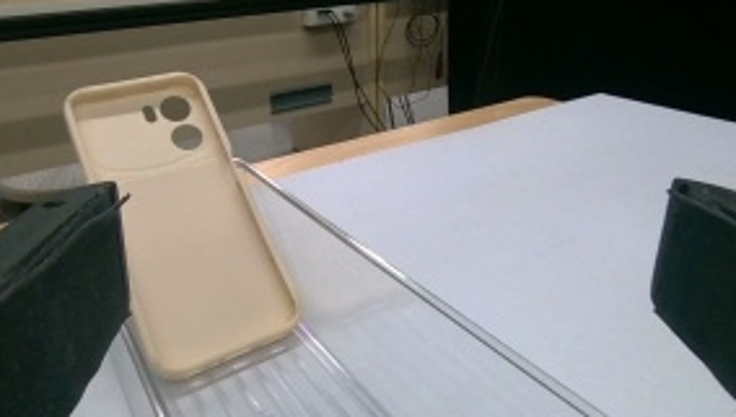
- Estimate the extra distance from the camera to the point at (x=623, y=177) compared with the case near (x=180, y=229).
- about 19.5 cm
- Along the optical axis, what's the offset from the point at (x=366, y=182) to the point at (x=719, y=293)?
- about -39.6 cm
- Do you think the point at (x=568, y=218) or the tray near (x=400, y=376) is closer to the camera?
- the tray near (x=400, y=376)
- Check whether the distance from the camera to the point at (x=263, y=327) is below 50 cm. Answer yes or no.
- yes
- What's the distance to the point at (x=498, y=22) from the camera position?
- about 150.2 cm
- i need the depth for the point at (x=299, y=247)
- about 38.2 cm
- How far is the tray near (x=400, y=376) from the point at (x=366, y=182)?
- about 23.2 cm
